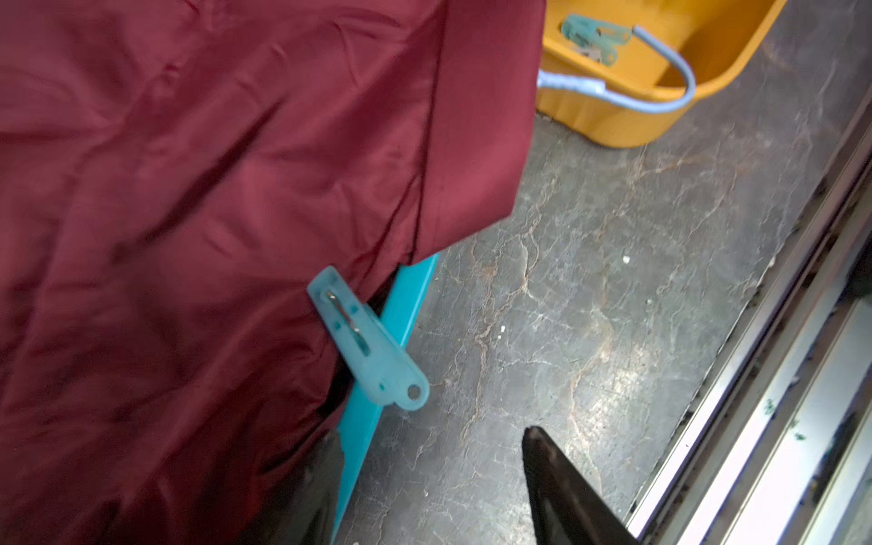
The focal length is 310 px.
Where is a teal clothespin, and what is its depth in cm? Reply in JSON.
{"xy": [588, 32], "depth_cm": 26.1}
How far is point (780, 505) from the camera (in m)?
0.178
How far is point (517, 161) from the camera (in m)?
0.118
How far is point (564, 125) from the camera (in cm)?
25.3
